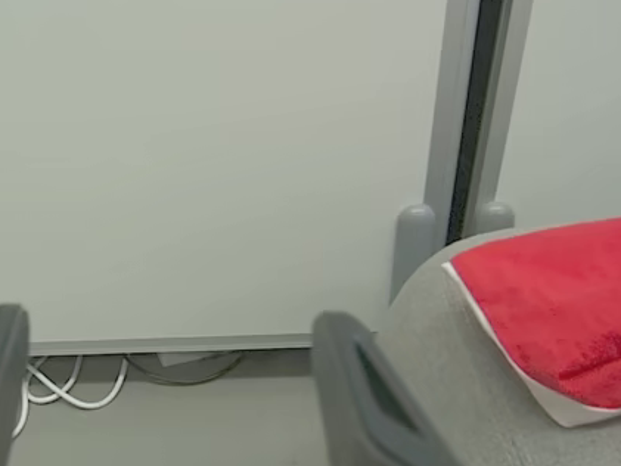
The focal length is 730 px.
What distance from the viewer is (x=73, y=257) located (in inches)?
30.00

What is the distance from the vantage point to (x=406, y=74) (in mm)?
721

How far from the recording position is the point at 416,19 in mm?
697

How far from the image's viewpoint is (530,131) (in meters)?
0.762

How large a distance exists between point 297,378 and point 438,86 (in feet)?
1.260

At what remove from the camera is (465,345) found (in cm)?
41.4

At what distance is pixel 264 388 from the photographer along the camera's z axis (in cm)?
87.3

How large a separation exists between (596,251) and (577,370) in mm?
86

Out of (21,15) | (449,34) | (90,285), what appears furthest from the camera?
(90,285)

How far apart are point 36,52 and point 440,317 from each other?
454mm

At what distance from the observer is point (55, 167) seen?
2.334 feet

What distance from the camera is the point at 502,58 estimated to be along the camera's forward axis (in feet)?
2.374

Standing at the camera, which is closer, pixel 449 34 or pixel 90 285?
pixel 449 34

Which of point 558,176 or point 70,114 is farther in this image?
point 558,176

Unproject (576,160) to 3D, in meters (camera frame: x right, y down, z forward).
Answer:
(0.259, -0.071, 0.781)

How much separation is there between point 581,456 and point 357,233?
1.596ft

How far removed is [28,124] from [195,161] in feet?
0.559

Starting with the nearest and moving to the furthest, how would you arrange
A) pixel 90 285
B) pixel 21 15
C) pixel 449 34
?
pixel 21 15, pixel 449 34, pixel 90 285

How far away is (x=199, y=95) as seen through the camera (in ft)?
2.298

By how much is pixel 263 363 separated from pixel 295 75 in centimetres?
38.5

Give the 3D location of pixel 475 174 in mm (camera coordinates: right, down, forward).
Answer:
(164, -58, 787)

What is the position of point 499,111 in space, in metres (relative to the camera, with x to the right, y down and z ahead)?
(0.177, -0.116, 0.750)

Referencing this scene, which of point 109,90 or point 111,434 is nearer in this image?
point 109,90
